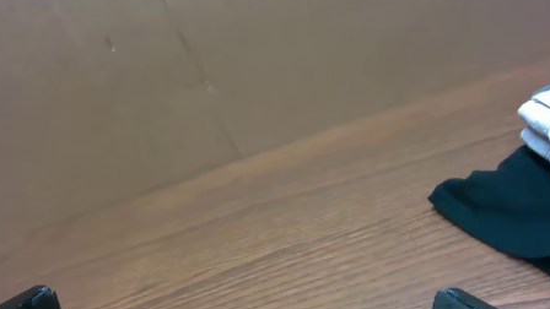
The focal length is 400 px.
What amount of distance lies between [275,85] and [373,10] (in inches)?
6.53

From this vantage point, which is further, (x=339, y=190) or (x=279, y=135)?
(x=279, y=135)

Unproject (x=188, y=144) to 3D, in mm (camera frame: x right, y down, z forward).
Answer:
(-139, -17, 630)

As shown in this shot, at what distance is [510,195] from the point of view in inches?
13.67

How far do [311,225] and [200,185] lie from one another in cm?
23.9

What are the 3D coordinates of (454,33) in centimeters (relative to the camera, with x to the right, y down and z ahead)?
(24.5, -16.6, 56.7)

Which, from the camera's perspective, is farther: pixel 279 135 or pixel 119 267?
pixel 279 135

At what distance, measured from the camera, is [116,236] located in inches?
22.36

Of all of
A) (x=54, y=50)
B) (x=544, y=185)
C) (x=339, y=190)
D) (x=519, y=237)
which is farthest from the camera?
(x=54, y=50)

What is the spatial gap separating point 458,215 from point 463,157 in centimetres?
10.3

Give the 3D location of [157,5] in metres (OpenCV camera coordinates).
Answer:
(-0.160, -0.203, 0.534)

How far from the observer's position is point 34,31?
54.0 cm

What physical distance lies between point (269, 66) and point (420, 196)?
285 mm

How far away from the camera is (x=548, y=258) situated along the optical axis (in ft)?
0.940

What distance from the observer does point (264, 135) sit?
62.7 centimetres

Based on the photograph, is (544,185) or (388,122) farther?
(388,122)

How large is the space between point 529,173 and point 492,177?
0.092 ft

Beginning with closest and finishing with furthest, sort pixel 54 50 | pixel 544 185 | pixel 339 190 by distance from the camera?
pixel 544 185 → pixel 339 190 → pixel 54 50

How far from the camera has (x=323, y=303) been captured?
329 mm

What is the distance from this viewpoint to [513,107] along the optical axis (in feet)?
1.602

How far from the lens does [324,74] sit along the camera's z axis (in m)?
0.585

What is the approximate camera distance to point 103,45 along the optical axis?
554 millimetres

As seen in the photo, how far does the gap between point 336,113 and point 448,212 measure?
0.925 ft
